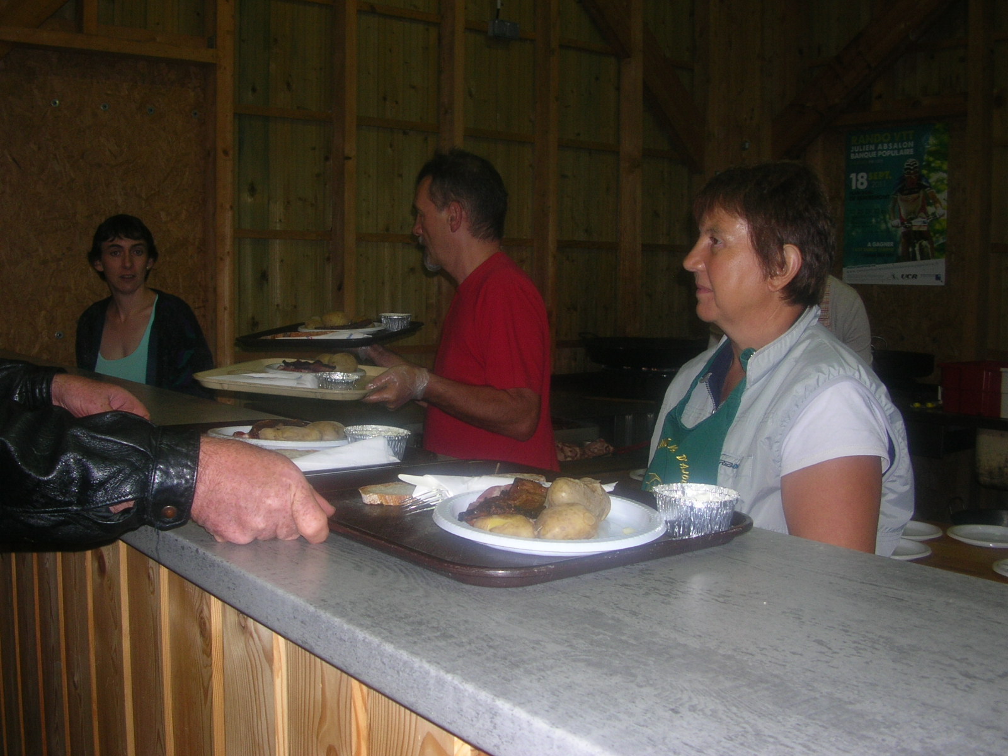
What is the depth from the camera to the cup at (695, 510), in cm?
106.6
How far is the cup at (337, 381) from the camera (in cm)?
205.0
